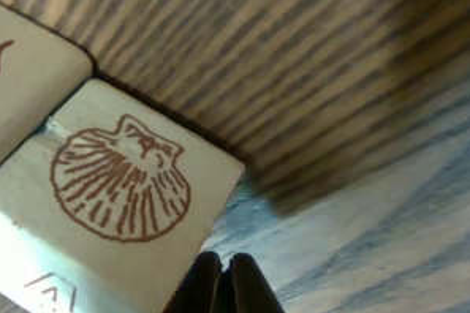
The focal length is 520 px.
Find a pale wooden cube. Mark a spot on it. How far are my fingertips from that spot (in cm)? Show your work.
Where the fingertips would meet: at (220, 281), depth ≈ 9.5 cm
Pale wooden cube: at (94, 211), depth ≈ 7.6 cm
Ahead = object depth - fingertip depth = 7.6 - 9.5 = -1.9 cm
Right of the fingertips ≈ -1.9 cm
Down from the fingertips ≈ -1.7 cm
Distance = √(ahead² + right² + down²) = √((-1.9)² + (-1.9)² + (-1.7)²) = 3.2 cm
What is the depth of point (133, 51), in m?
0.086
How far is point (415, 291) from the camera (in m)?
0.094
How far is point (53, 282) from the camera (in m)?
0.077
